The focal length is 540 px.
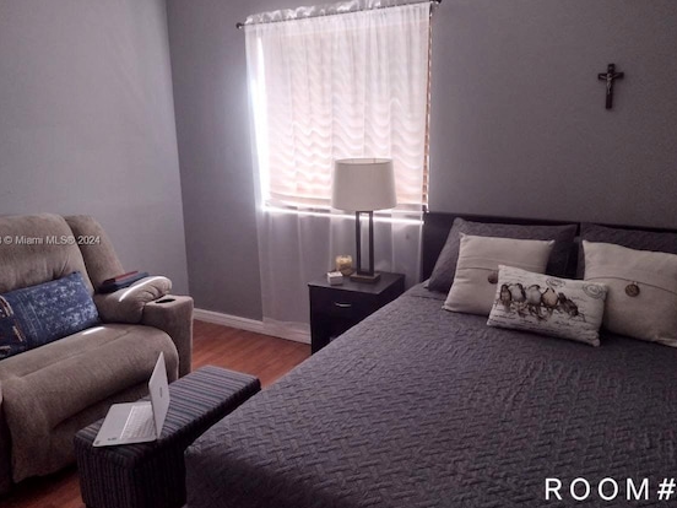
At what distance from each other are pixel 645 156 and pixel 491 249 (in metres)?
0.86

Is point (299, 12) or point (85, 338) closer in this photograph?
point (85, 338)

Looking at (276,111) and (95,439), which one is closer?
(95,439)

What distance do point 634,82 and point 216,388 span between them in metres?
2.34

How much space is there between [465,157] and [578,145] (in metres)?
0.57

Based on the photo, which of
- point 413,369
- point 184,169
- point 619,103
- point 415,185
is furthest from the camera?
point 184,169

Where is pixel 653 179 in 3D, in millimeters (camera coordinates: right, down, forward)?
(1487, -351, 2541)

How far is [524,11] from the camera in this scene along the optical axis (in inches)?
105

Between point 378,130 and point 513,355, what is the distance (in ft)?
5.34

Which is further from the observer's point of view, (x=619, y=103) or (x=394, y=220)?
(x=394, y=220)

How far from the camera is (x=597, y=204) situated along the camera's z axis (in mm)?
2679

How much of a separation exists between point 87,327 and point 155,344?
0.42m

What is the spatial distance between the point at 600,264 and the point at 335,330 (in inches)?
59.8

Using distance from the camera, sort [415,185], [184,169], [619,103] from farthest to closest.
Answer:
[184,169] > [415,185] > [619,103]

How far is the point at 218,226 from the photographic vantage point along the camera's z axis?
394 centimetres

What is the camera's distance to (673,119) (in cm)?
245

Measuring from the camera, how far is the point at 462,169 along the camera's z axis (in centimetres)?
298

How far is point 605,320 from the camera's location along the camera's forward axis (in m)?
2.18

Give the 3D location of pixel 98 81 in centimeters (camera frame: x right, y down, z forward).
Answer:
(-152, -109, 340)

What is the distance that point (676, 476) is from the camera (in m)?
1.36

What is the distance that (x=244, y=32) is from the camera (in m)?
3.48

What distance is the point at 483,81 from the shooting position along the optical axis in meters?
2.82

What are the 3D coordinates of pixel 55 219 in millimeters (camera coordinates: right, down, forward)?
(-1589, -197, 3043)
